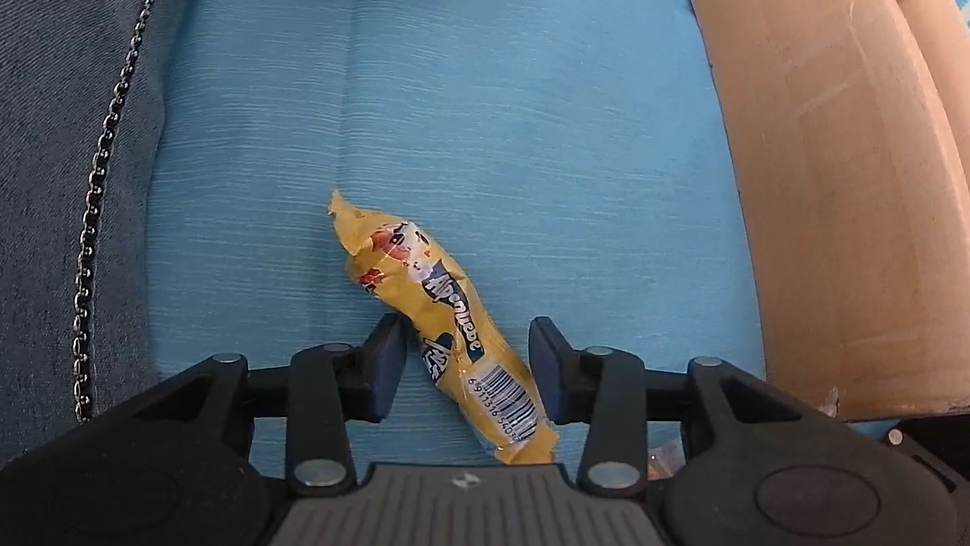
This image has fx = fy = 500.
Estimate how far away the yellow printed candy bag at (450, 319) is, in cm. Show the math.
Actual span: about 2.1 cm
Opposite edges: (421, 343), (478, 298)
Span in the image = sqrt((478 - 421)^2 + (343 - 298)^2) = 73 px
Distance from the camera = focal length * actual span / span in the image = 500 * 2.1 / 73 = 14.4 cm
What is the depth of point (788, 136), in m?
0.218
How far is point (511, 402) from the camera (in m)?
0.138
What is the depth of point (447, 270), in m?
0.141
